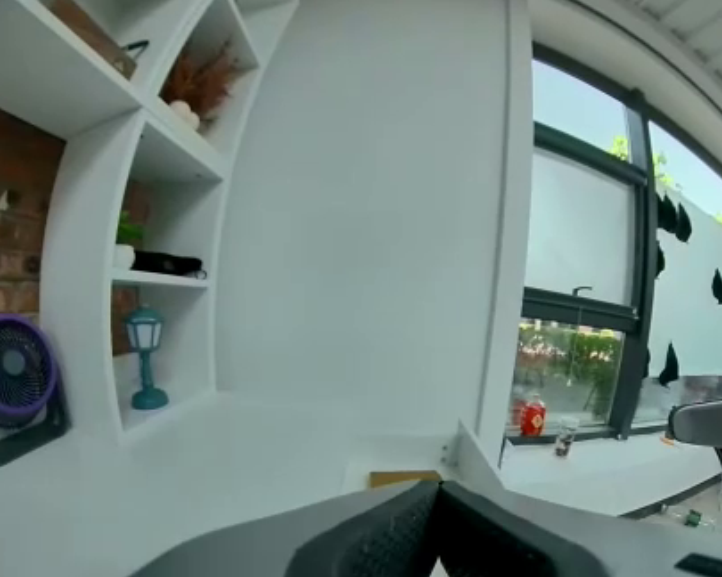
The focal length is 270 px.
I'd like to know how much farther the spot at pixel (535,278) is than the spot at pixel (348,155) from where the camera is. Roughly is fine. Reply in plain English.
I'd say 23 centimetres.

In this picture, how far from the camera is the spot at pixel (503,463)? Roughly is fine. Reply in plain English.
Roughly 80 centimetres.

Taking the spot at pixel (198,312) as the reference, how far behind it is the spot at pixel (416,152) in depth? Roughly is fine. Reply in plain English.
It's 16 centimetres farther away.

